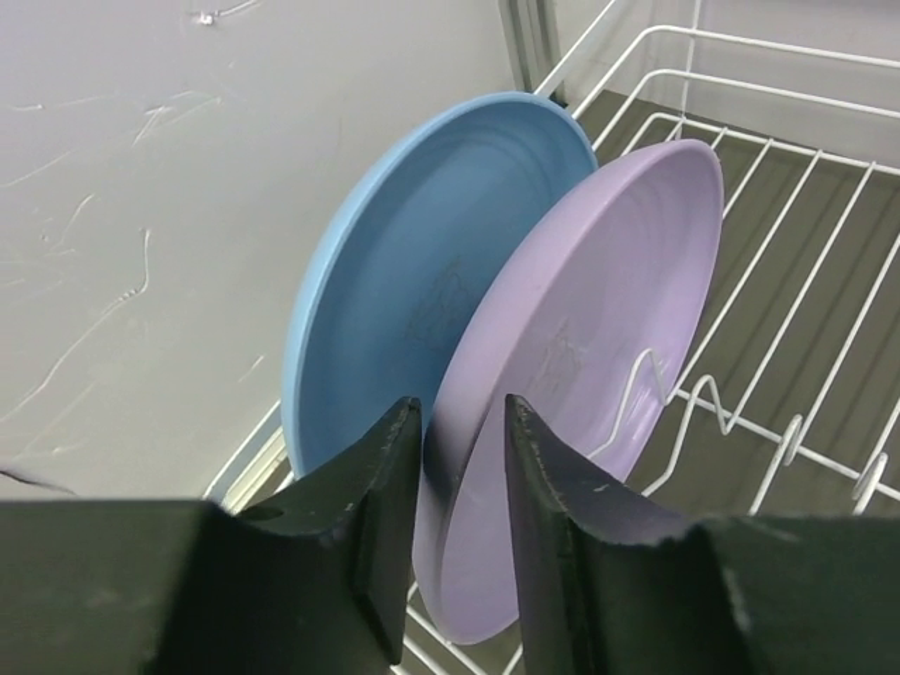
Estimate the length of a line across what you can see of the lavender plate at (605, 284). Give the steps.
Real size ≈ 17.1 cm
Edge pixels: (438, 627), (673, 143)
Size in pixels = √((673 - 438)² + (627 - 143)²) = 538 px
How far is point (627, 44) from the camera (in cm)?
40.4
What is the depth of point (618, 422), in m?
0.262
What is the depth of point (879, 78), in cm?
31.0
